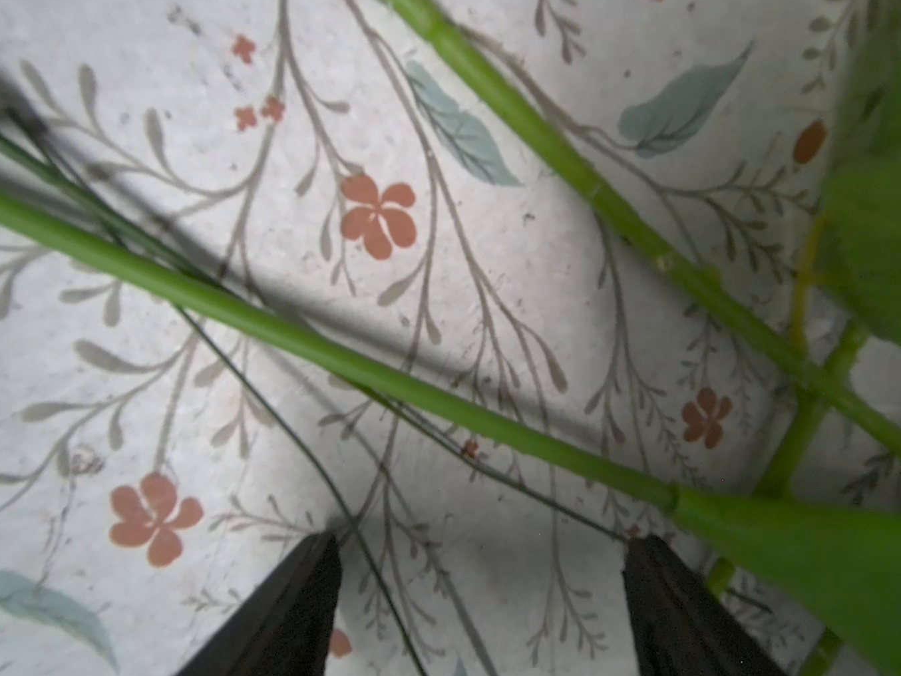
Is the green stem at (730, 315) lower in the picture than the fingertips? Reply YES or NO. NO
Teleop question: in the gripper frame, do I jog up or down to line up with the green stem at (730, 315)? up
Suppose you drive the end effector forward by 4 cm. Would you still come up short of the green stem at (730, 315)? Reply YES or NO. NO
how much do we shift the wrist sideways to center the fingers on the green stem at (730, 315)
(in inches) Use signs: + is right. 2.0
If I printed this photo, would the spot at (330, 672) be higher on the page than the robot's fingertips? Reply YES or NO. NO
